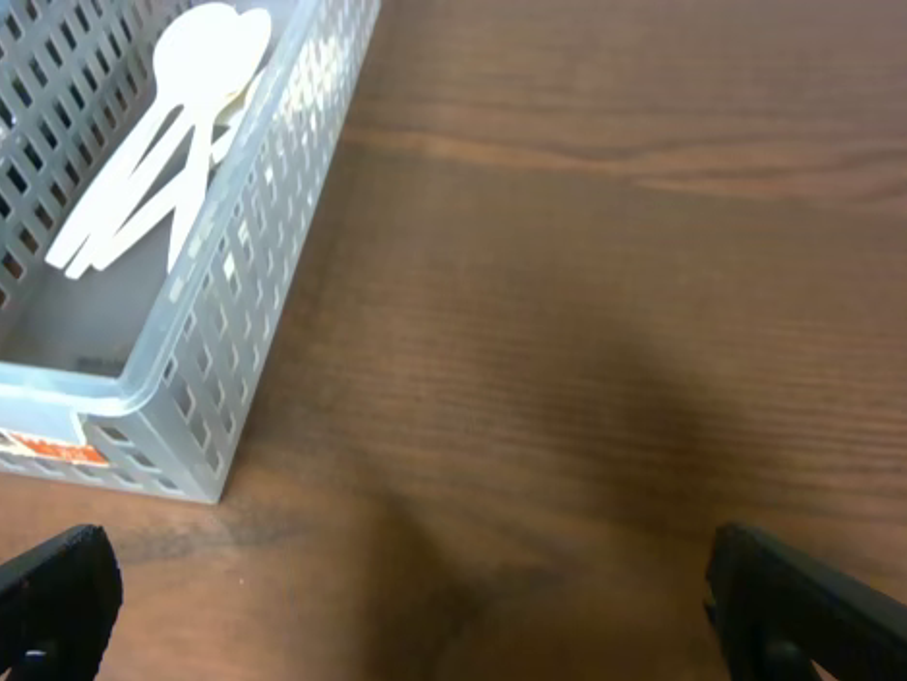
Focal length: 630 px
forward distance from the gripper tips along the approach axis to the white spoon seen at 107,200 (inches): 8.0
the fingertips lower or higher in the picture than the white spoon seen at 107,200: lower
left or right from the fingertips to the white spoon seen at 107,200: left
